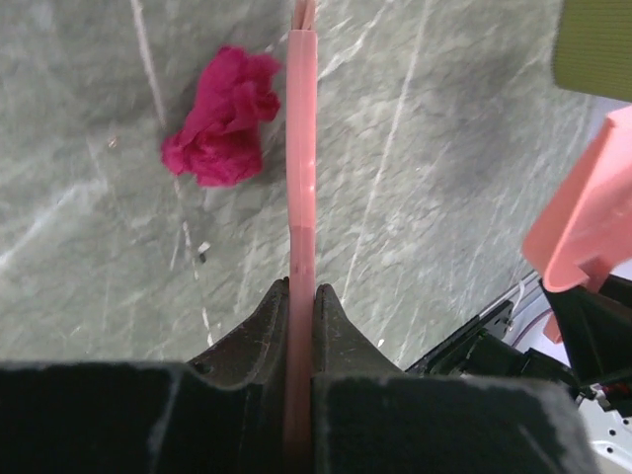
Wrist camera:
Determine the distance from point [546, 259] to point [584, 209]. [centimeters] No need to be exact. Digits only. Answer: 5
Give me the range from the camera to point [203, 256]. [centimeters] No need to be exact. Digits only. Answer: 26
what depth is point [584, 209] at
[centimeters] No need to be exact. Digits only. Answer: 27
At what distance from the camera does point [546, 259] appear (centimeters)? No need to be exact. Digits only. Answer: 25
